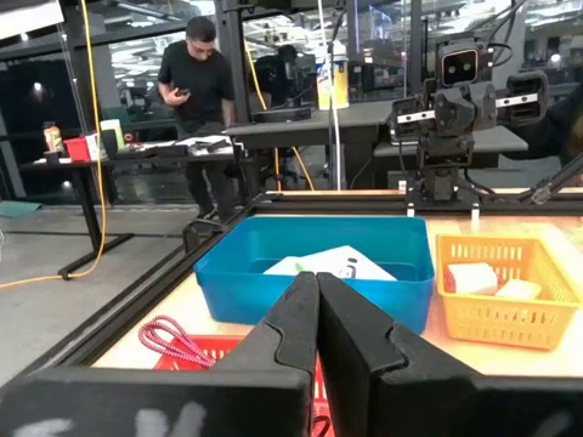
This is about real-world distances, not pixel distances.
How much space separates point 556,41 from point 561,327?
3594 mm

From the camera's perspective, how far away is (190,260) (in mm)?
578

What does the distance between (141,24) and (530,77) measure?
11.975 feet

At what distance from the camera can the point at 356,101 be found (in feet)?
4.564

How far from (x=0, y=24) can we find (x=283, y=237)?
13.667 feet

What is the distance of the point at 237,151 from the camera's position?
1.200 meters

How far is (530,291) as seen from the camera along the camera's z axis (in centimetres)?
39.5

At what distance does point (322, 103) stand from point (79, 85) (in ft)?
9.527

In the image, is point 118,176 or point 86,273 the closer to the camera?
point 86,273

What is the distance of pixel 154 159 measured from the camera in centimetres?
205.4

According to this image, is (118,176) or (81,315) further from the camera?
(118,176)

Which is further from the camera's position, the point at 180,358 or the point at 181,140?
the point at 181,140

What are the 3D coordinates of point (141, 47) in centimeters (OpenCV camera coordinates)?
(-134.4, -152.6, 344.2)

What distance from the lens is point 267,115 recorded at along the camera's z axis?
1.174 m

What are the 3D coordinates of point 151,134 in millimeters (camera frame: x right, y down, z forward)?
(-1295, -776, 3553)

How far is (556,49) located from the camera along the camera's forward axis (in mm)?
3125

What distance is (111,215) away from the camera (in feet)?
11.839

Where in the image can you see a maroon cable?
(174, 342)
